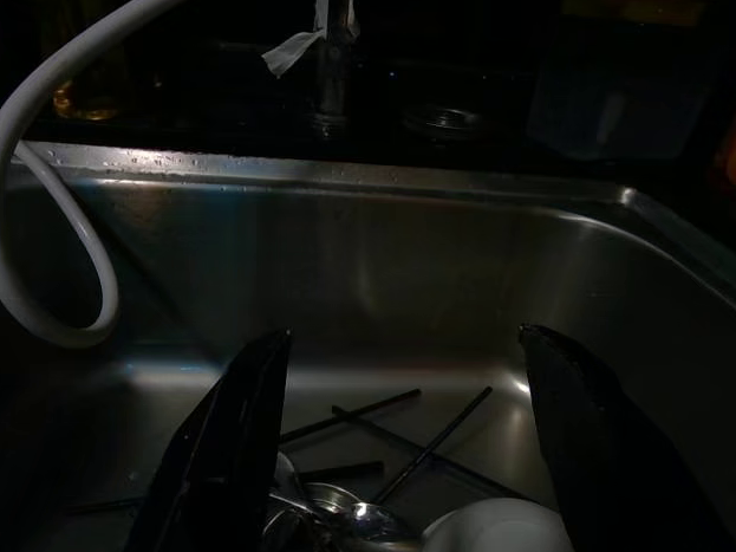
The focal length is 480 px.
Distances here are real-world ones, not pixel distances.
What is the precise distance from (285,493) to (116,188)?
258 mm

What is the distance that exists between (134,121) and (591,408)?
15.45 inches

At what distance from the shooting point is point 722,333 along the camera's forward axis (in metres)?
0.30

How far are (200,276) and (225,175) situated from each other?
8.7 centimetres

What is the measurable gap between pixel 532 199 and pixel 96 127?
0.35 metres

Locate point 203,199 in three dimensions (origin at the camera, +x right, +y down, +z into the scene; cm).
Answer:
(-12.3, -5.8, 35.8)

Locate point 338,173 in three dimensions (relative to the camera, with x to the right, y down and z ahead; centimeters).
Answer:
(-2.3, -8.1, 37.7)

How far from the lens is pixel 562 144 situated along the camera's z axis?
16.08 inches

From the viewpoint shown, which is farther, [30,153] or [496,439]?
[496,439]

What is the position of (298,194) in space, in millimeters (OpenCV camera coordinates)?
(-53, -63, 367)

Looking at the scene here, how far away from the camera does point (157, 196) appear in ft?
1.16

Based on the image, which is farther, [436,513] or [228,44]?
[228,44]

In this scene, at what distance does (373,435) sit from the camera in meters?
0.41

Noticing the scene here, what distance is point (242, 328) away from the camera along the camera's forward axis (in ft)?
1.37

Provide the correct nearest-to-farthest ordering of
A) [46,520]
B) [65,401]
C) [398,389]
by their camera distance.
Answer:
[46,520] → [65,401] → [398,389]

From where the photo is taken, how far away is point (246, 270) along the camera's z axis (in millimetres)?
391

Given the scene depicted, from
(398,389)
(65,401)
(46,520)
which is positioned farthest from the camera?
(398,389)

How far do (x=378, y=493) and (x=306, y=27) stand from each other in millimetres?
397

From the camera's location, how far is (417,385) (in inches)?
18.00

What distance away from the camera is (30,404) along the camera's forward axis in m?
0.37

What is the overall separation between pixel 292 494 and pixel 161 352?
0.17 metres

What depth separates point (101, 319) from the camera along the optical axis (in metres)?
0.28

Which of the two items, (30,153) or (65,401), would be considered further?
(65,401)
